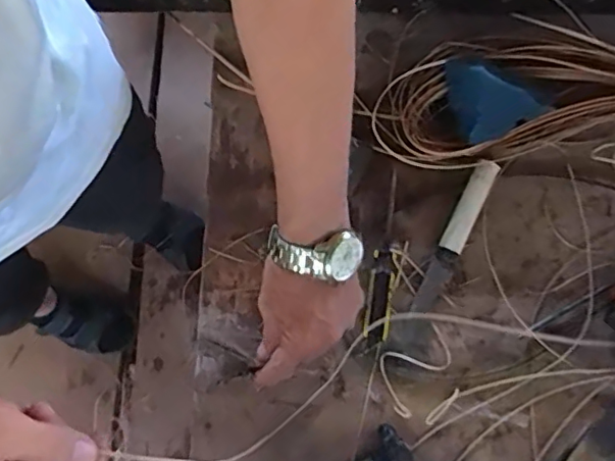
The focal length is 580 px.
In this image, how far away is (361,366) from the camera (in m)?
0.564

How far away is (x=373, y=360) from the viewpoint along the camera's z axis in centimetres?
56.5

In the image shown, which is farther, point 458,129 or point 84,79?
point 458,129

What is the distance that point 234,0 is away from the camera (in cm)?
37.0

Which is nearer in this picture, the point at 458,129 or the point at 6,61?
the point at 6,61

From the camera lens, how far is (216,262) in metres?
0.578

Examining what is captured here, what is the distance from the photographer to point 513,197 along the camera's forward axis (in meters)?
0.601

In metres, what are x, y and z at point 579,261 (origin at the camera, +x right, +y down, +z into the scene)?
(0.261, 0.029, 0.590)

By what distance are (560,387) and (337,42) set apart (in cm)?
40.6

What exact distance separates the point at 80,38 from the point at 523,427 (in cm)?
52.3

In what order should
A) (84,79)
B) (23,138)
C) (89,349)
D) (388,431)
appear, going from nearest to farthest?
(23,138), (84,79), (388,431), (89,349)

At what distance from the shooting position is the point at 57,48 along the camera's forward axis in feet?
1.327

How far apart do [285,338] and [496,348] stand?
0.225m

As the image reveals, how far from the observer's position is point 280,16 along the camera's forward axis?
0.363m

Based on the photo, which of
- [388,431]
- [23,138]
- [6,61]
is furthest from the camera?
[388,431]

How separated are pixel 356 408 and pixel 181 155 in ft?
2.883

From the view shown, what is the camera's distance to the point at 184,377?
3.887 feet

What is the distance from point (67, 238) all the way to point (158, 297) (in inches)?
9.56

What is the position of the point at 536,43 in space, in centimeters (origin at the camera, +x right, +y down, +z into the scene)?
(22.3, -18.4, 58.8)

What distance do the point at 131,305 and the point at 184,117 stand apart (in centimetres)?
43.1

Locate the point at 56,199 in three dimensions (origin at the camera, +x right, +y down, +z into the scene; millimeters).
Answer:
(-231, -28, 515)

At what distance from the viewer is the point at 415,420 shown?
1.858ft
